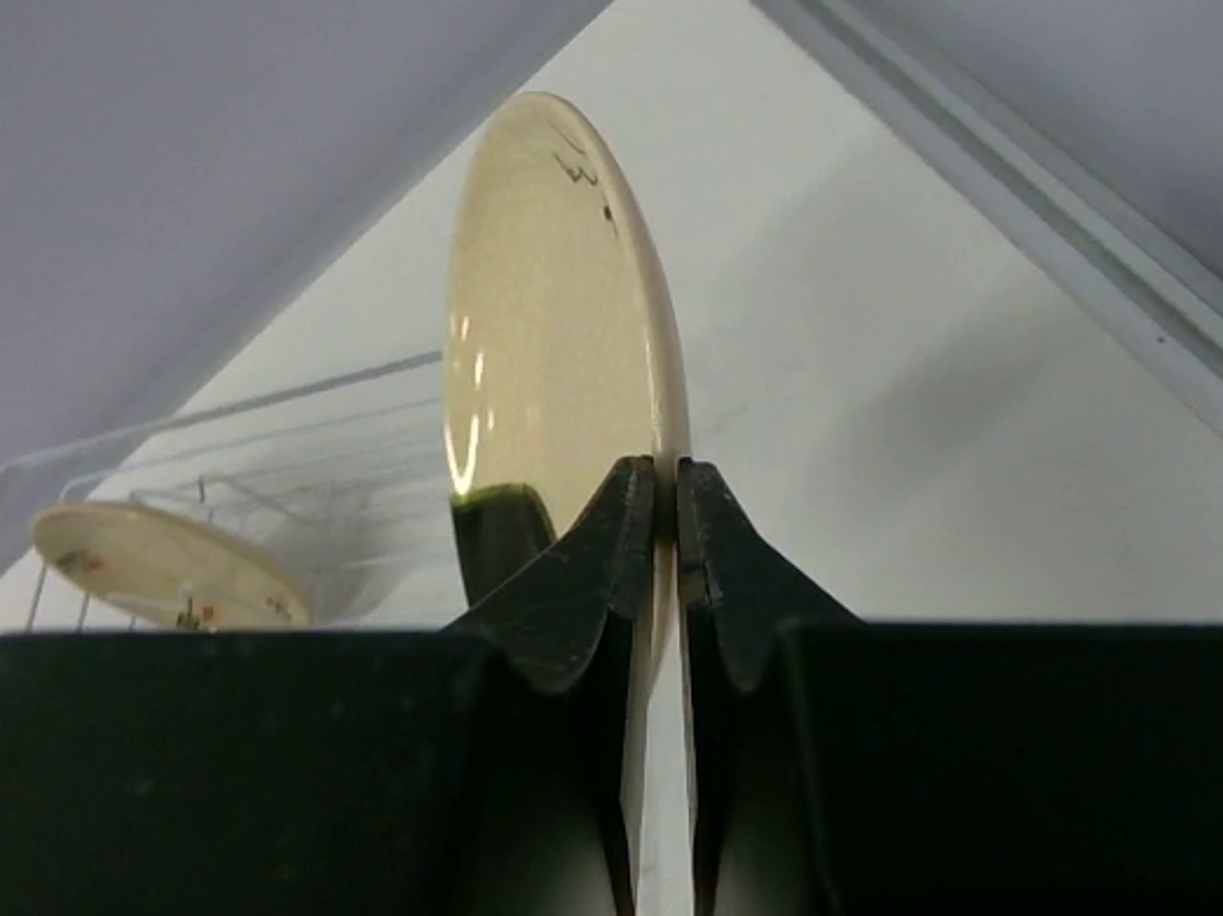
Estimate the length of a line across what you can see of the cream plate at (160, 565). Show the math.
Real size ≈ 14.8 cm
Edge pixels: (35, 525), (310, 617)
Size in pixels = √((310 − 35)² + (617 − 525)²) = 290 px
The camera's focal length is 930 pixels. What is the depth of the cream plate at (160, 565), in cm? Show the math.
Distance = focal length × real size / size in pixels = 930 × 14.8 / 290 = 47.5 cm
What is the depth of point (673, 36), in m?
0.569
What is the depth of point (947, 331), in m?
0.419
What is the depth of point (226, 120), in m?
0.580
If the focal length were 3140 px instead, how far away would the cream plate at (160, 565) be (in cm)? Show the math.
Distance = focal length × real size / size in pixels = 3140 × 14.8 / 290 = 160.2 cm
